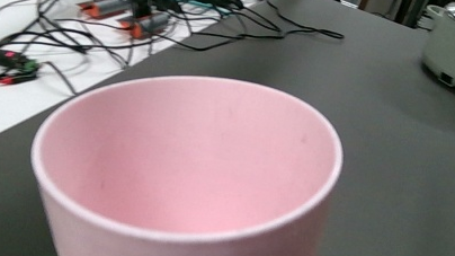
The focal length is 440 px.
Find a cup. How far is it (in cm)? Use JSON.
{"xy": [187, 219], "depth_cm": 15.0}
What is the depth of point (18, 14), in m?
0.85
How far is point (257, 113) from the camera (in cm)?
12.8
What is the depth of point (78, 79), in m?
0.70
